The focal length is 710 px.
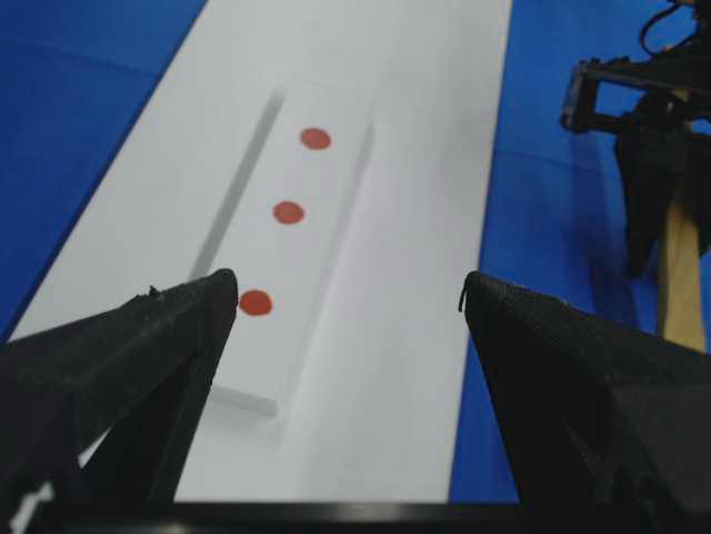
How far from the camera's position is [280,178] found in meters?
0.406

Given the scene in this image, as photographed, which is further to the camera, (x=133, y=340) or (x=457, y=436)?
(x=457, y=436)

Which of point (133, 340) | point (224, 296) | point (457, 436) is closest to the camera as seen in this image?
point (133, 340)

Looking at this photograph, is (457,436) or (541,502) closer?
(541,502)

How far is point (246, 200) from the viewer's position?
1.290 feet

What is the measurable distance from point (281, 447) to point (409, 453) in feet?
0.202

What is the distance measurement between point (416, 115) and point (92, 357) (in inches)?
16.10

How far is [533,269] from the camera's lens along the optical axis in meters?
0.420

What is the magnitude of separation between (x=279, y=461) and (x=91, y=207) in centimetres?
18.4

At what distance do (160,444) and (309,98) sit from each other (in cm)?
35.0

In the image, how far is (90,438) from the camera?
9.6 cm

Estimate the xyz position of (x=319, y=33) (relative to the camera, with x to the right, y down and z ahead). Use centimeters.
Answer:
(-1.8, -17.1, 52.6)

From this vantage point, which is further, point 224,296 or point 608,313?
point 608,313

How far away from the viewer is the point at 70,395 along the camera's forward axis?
92 millimetres

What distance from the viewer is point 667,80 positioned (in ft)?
1.147

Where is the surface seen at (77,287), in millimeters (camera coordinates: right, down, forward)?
(-140, 13, 372)

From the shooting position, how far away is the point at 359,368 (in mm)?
365

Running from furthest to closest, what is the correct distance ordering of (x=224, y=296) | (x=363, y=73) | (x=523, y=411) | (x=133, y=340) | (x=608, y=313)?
(x=363, y=73) > (x=608, y=313) > (x=224, y=296) > (x=523, y=411) > (x=133, y=340)

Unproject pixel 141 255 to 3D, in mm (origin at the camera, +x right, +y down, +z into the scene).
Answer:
(-111, -5, 390)

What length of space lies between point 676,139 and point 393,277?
167mm

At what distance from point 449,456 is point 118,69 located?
1.093ft

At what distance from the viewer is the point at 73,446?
9.1 cm

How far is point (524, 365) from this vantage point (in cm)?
12.5
